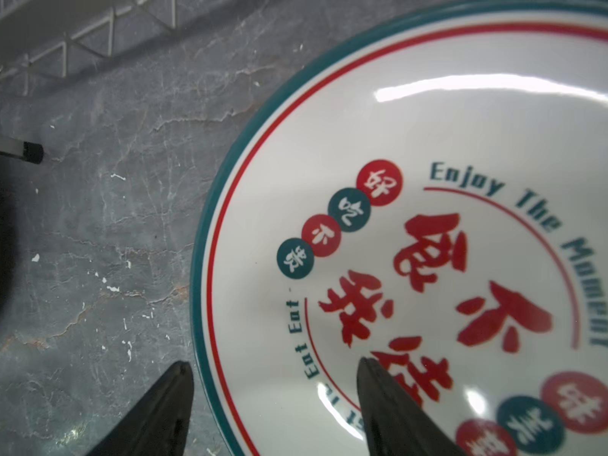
Looking at this photo, what's the depth of pixel (387, 105)? Answer: 10.8 centimetres
Looking at this photo, what's the depth of pixel (184, 308)? Answer: 14.8 centimetres
Looking at this photo, what's the depth of the red-lettered plate at (430, 158)? Answer: 10.9 centimetres
